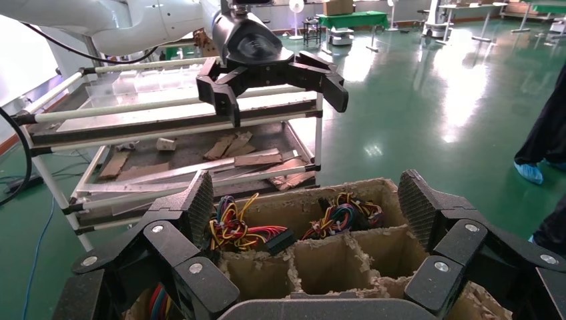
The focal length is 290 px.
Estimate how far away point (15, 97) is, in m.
2.984
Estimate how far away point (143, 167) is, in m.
1.524
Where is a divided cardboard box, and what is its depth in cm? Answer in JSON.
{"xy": [364, 263], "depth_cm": 37.3}
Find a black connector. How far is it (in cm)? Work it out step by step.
Position in the image: (284, 240)
Edges: (267, 250), (293, 234)
Size in the image = √((293 − 267)² + (250 − 234)²) = 31 px
Real size ≈ 4.0 cm
Distance = focal length × real size / size in the image = 290 × 4.0 / 31 = 37.4 cm
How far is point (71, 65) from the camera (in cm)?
211.6
